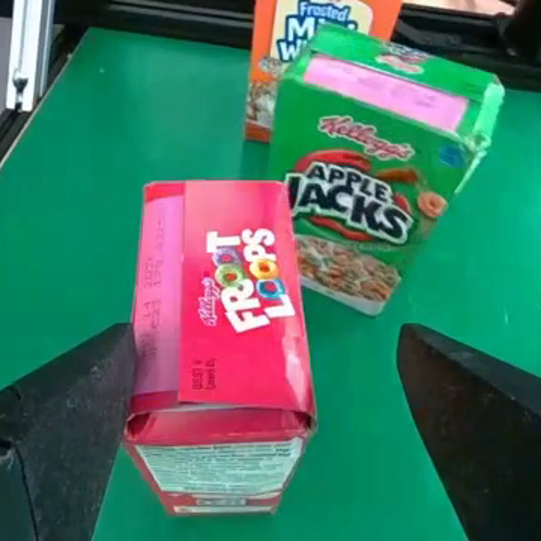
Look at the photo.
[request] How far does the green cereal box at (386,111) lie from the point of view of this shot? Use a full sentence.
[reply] The scene depth at the green cereal box at (386,111) is 16.1 cm.
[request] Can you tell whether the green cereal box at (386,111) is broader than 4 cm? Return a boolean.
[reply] True
